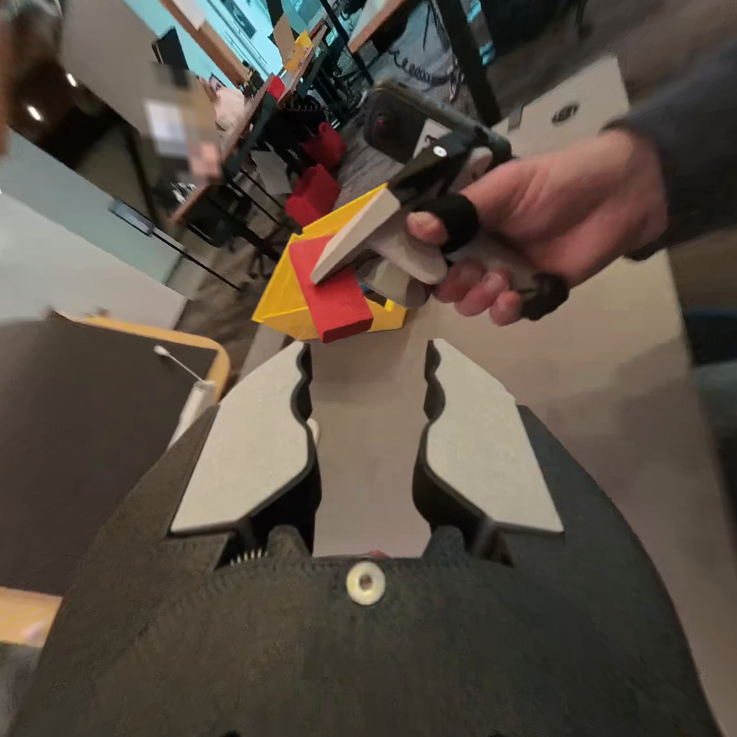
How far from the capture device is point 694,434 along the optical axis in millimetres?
222

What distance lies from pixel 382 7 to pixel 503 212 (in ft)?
5.320

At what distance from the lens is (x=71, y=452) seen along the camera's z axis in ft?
1.135

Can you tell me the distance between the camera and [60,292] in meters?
3.526

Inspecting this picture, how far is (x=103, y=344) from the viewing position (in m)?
0.405

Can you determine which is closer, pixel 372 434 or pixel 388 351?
pixel 372 434

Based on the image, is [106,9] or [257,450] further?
[106,9]

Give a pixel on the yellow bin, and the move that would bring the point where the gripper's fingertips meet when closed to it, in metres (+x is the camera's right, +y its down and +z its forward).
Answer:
(279, 303), offset (-0.177, -0.119, 0.471)

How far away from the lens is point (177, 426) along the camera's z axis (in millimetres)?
370

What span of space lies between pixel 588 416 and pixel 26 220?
531.6cm

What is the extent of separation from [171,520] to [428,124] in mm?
274

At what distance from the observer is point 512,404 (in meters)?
0.091

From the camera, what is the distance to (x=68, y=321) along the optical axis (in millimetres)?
416

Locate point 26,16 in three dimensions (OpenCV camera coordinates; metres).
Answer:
(-4.788, -4.922, 4.326)

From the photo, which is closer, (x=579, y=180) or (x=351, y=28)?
(x=579, y=180)

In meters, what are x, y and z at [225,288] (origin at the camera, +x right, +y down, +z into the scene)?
(-1.746, -0.985, 3.786)

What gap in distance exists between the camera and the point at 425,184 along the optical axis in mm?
176

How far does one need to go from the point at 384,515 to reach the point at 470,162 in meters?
0.334

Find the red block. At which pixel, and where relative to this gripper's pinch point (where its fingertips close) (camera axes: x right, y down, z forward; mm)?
(335, 295), offset (-19, -30, 29)
